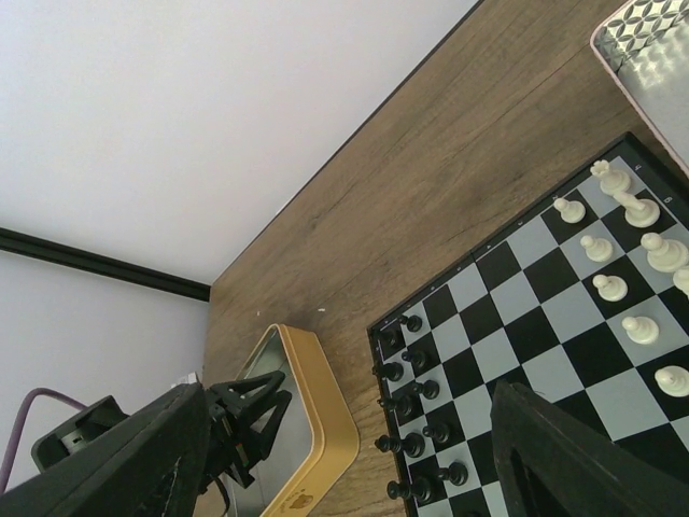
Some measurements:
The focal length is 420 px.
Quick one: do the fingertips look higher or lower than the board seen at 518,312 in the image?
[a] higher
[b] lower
b
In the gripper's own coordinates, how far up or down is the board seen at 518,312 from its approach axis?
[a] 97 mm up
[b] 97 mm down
b
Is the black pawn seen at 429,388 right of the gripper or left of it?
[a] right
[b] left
a
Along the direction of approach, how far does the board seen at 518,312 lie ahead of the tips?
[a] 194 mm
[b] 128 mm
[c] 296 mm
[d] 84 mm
a
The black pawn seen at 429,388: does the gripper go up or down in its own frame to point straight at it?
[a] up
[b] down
b
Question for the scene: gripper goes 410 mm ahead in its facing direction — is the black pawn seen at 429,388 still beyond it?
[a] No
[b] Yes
a
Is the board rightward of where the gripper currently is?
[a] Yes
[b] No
a
